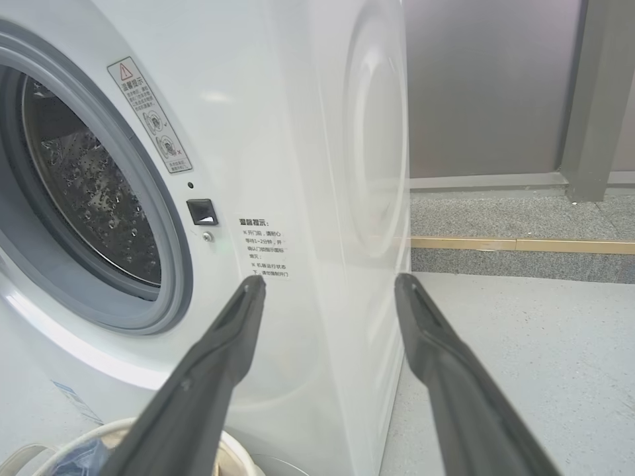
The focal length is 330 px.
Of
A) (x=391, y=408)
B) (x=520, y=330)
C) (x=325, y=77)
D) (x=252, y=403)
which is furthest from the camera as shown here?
(x=520, y=330)

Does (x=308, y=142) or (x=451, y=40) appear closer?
(x=308, y=142)

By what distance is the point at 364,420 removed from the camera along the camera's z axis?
37.7 centimetres

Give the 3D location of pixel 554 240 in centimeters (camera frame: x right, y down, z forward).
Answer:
(57.8, 0.6, 76.1)

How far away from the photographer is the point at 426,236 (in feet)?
2.824

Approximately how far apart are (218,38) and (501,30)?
953 mm

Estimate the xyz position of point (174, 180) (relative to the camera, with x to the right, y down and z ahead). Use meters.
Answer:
(-0.112, -0.045, 0.255)

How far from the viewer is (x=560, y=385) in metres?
0.557

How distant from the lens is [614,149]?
2.577ft

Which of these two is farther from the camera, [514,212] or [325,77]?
[514,212]

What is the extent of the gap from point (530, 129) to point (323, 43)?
96.1 centimetres

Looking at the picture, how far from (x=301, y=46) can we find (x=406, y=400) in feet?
1.972

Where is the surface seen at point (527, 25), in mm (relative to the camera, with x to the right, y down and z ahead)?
(544, -553, 797)

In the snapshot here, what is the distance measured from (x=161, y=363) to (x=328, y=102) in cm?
39.1

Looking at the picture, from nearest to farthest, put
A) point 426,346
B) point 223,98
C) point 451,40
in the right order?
point 426,346
point 223,98
point 451,40

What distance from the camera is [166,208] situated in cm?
27.3

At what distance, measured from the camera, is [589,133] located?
0.791 meters

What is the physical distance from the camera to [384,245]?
428 mm

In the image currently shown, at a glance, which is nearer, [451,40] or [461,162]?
[451,40]

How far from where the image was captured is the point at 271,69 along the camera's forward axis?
171 mm

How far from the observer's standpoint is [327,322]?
0.254 meters

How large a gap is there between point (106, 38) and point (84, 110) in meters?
0.059

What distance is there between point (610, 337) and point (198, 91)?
84.6cm
